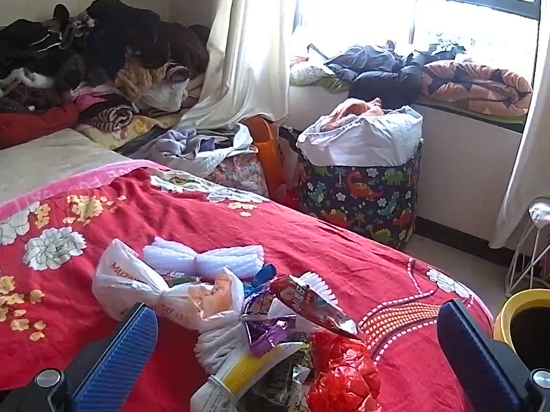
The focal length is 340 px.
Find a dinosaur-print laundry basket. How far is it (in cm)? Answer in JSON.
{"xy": [365, 200], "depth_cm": 129.5}
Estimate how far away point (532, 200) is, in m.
1.142
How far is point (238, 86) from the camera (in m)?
1.739
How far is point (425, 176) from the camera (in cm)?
155.2
